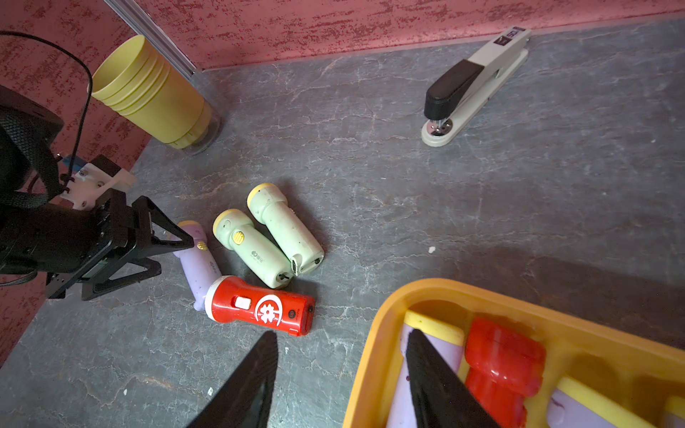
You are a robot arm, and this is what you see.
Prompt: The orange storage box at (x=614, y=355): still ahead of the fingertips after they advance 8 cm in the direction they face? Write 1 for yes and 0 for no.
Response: 0

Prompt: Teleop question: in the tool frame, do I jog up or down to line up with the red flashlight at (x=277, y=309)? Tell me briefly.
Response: Shift down.

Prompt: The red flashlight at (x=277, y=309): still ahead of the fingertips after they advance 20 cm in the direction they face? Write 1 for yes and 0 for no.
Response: 0

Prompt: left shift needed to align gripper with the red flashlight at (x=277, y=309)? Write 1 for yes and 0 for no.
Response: 1

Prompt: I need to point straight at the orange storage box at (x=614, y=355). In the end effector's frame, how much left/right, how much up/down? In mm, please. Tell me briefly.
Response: Move the gripper 168 mm right and 52 mm down.

